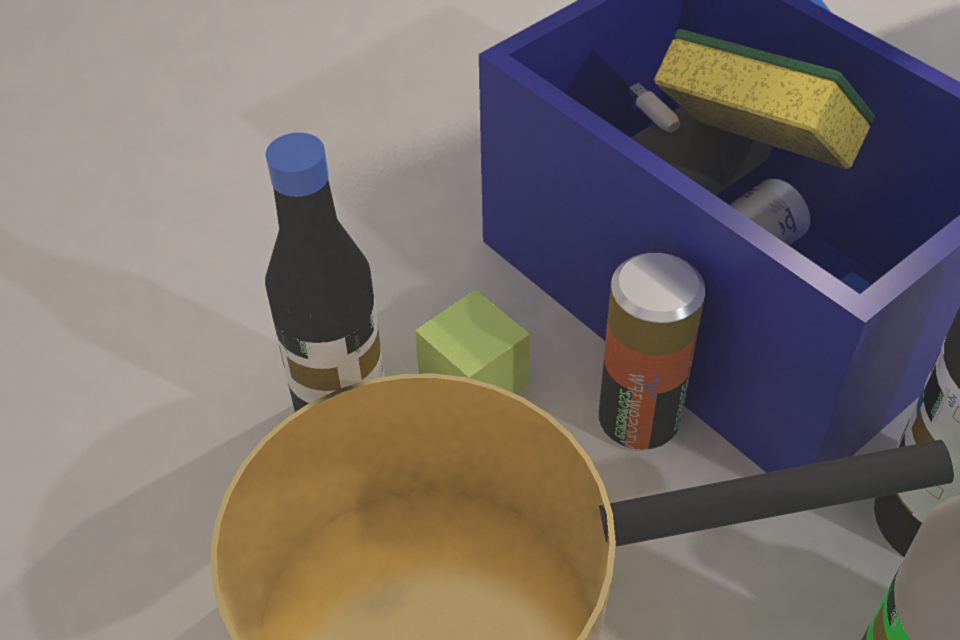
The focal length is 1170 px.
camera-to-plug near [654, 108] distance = 79.1 cm
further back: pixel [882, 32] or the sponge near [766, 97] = pixel [882, 32]
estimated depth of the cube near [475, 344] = 73.9 cm
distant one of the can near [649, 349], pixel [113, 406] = pixel [113, 406]
